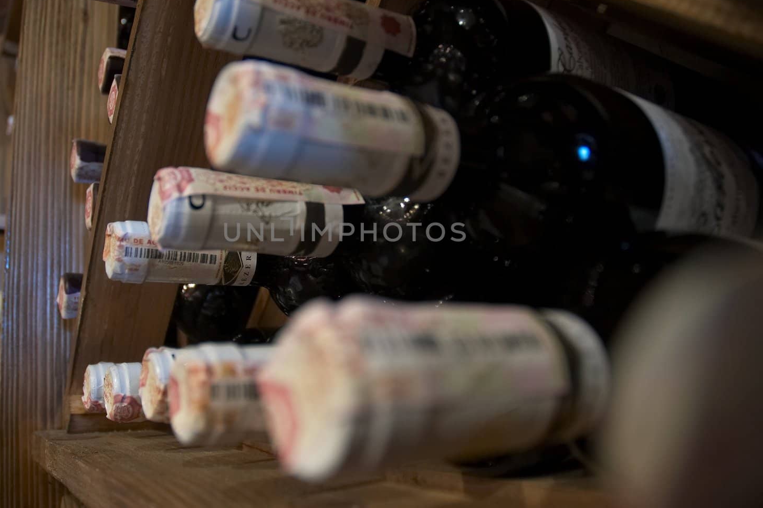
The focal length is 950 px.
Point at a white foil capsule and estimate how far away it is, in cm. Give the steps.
Location: (123, 393)
Endpoints: (122, 363), (124, 422)
Span in the image = √((124 - 122)² + (422 - 363)²) = 59 px
True span ≈ 2.7 cm
Distance = focal length × true span / span in the image = 950 × 2.7 / 59 = 43.5 cm
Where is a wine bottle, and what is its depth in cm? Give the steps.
Location: (416, 41)
Endpoints: (194, 11), (665, 72)
Span in the image = √((665 - 194)² + (72 - 11)²) = 475 px
True span ≈ 17.0 cm
Distance = focal length × true span / span in the image = 950 × 17.0 / 475 = 34.0 cm
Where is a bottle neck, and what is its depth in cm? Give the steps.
Location: (302, 26)
Endpoints: (196, 2), (413, 50)
Span in the image = √((413 - 196)² + (50 - 2)²) = 222 px
True span ≈ 7.2 cm
Distance = focal length × true span / span in the image = 950 × 7.2 / 222 = 30.8 cm
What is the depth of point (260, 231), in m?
0.325
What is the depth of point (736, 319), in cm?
23.8
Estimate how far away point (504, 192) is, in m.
0.319
